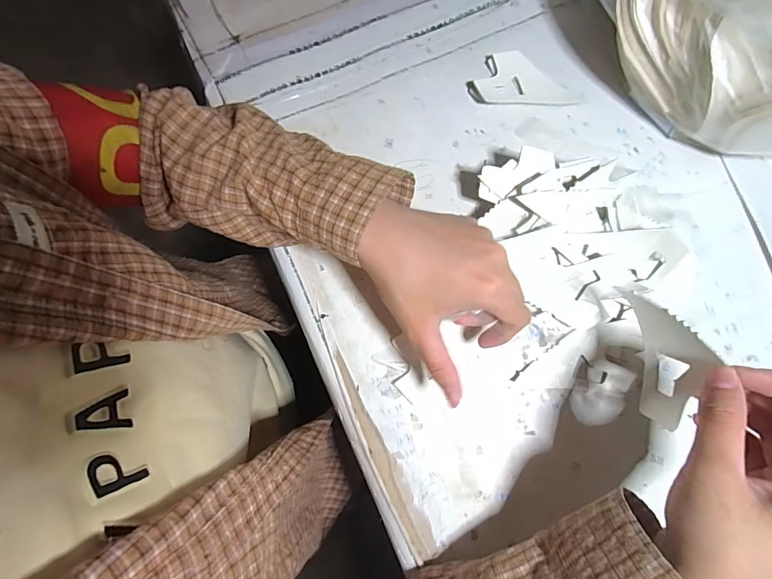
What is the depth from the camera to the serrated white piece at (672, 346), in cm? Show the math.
Edges: (618, 287), (711, 372)
True span across the view ≈ 7.4 cm
Span in pixels = √((711 - 618)² + (372 - 287)²) = 126 px
Focal length ≈ 410 px
Distance from the camera = focal length · true span / span in pixels = 410 · 7.4 / 126 = 24.1 cm
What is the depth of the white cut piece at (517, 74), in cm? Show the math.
Edges: (467, 91), (581, 94)
True span across the view ≈ 10.0 cm
Span in pixels = √((581 - 467)² + (94 - 91)²) = 114 px
Distance from the camera = focal length · true span / span in pixels = 410 · 10.0 / 114 = 36.0 cm
